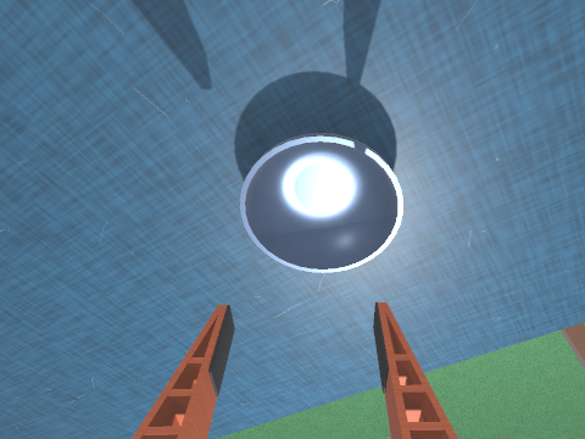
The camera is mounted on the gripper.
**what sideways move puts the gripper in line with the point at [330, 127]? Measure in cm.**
Probably 1.4cm right.

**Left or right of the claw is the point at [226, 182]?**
The point at [226, 182]? left.

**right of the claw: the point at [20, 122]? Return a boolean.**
false

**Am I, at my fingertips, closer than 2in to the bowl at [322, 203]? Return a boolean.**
false

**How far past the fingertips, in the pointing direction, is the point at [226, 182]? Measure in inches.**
4.0in in the pointing direction.

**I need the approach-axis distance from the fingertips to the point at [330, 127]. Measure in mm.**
100mm forward.

